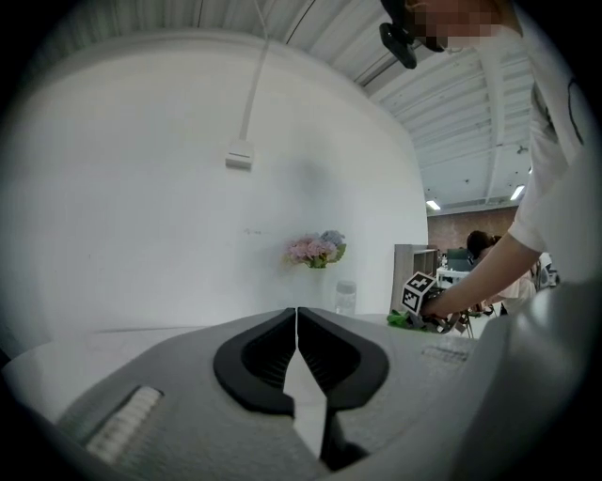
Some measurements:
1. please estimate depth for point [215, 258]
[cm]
About 40.5 centimetres.
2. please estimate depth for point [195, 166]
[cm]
About 37.6 centimetres.
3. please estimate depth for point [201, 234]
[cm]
About 38.9 centimetres.
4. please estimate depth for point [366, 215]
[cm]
About 74.8 centimetres.
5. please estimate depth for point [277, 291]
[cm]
About 49.3 centimetres.
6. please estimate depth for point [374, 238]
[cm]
About 77.8 centimetres.
